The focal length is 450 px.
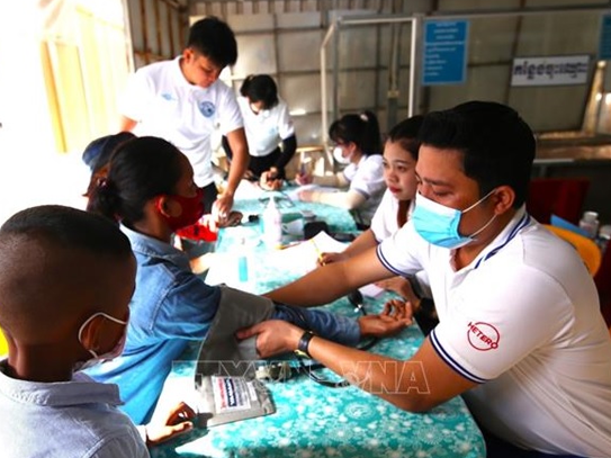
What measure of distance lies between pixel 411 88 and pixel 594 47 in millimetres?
2945

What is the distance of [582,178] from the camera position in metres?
3.60

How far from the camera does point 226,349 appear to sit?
1.16m

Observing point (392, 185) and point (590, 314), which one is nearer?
point (590, 314)

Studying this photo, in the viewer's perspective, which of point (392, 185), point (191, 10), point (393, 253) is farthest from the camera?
point (191, 10)

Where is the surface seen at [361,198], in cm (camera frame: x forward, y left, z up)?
(276, -35, 19)

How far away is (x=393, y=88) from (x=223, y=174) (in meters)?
2.36

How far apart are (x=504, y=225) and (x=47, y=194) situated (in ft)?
12.0

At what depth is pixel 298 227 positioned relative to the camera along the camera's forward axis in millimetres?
2224

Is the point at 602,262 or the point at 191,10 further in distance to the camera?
the point at 191,10

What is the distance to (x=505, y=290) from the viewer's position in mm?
897

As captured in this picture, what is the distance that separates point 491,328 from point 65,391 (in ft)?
2.52

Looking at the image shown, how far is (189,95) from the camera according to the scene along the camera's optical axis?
8.36 ft

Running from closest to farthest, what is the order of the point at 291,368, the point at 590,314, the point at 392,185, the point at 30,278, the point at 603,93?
the point at 30,278 → the point at 590,314 → the point at 291,368 → the point at 392,185 → the point at 603,93

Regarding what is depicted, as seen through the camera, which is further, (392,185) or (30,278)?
(392,185)

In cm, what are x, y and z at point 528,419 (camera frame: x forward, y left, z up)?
(103, -51, -43)

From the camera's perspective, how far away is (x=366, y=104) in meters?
7.89

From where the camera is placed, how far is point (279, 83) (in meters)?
8.14

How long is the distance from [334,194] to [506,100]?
4658 millimetres

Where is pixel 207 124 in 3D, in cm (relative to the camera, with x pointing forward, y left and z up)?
(266, 58, 62)

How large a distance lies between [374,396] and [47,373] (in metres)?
0.65

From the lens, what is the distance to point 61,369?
0.72m

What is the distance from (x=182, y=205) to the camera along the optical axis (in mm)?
1278
